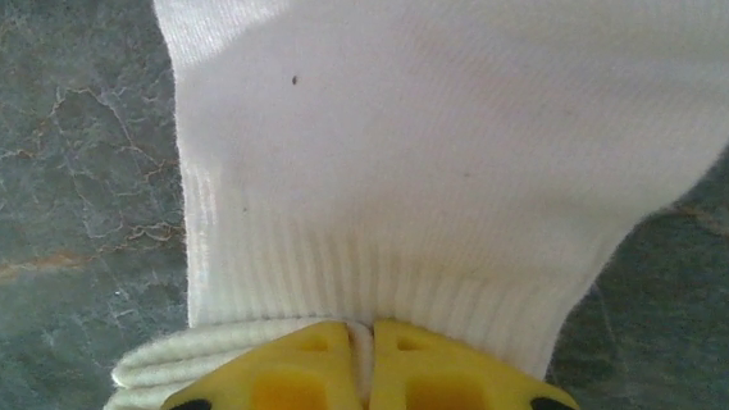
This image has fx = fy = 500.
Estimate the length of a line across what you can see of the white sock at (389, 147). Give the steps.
True size ≈ 9.1 cm
Opposite edges: (180, 147), (723, 147)
Apparent size = 723 − 180 = 543 px
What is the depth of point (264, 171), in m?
0.090
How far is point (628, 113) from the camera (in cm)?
6.6
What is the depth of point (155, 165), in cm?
11.2
